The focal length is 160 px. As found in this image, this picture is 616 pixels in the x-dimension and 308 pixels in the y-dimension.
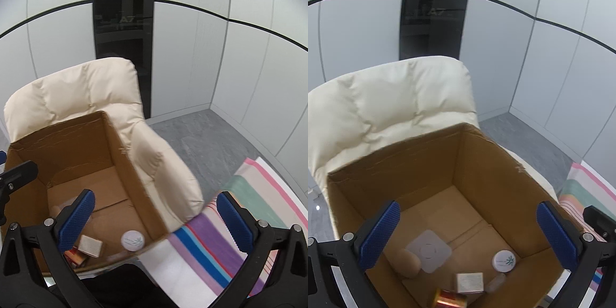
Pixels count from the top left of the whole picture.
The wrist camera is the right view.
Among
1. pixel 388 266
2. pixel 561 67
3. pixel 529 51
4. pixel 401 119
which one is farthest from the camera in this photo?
pixel 529 51

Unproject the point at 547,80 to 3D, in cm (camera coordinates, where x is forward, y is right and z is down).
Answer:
(115.6, 73.0, -63.5)

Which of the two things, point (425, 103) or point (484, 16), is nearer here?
point (425, 103)

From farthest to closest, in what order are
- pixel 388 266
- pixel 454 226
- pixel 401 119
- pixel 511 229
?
1. pixel 401 119
2. pixel 454 226
3. pixel 511 229
4. pixel 388 266

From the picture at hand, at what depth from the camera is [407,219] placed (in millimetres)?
367

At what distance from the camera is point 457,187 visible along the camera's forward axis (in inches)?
17.81

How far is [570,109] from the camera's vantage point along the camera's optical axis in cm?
109.8

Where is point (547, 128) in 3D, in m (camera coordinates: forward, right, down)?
(1.365, 0.795, -0.238)

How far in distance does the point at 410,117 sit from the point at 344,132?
19.4 centimetres

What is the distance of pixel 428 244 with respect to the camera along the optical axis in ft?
1.00

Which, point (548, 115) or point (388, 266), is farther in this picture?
point (548, 115)

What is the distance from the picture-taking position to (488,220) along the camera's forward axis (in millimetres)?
386

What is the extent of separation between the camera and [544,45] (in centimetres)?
101.0

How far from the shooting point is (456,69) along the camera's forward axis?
1.399 ft

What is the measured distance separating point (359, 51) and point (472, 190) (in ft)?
2.38

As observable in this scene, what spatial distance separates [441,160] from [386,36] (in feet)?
2.11

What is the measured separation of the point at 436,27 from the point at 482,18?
1.063 feet

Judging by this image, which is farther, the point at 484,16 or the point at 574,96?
the point at 574,96

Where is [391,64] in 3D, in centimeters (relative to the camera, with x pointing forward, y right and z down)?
(35.3, -18.8, -23.4)

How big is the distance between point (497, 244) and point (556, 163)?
3.598ft

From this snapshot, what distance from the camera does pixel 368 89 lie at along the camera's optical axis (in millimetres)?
328

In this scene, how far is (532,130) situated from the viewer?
146.7 centimetres

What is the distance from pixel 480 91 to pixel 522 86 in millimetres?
509
